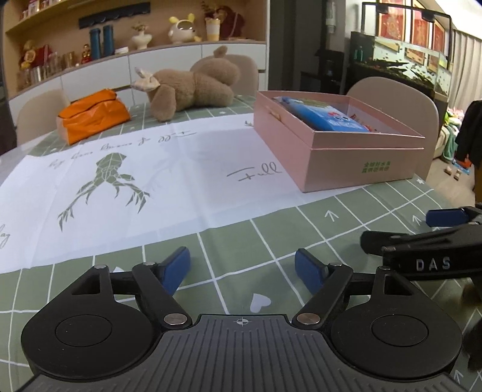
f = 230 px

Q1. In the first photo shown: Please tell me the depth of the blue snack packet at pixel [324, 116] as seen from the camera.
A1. 243 millimetres.

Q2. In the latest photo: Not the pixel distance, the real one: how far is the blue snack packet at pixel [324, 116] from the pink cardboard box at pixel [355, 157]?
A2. 66 millimetres.

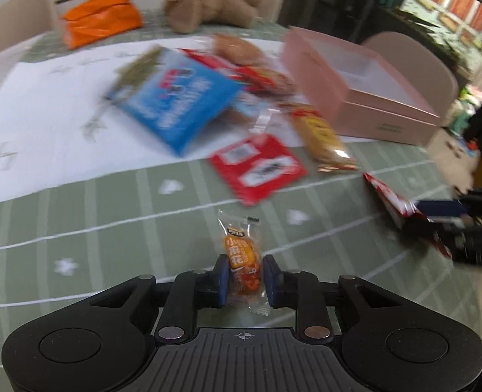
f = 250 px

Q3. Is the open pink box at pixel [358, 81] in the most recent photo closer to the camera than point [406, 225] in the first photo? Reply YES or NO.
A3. NO.

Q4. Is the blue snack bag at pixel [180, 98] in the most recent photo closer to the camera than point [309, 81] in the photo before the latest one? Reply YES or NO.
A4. YES.

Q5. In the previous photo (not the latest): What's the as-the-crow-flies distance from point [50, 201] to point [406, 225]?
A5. 412 millimetres.

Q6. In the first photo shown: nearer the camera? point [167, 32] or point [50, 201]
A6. Point [50, 201].

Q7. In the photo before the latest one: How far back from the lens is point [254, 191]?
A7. 229 millimetres.

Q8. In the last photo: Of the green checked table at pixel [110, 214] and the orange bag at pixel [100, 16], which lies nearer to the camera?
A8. The green checked table.

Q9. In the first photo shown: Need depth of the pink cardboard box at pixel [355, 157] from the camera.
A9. 212 millimetres.

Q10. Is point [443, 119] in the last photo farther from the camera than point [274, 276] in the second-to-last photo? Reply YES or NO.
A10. YES.

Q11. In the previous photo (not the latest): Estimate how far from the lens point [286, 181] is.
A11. 245 millimetres.

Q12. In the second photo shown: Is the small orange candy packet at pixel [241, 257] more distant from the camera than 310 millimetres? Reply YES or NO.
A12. NO.

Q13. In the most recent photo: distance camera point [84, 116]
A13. 217 millimetres.

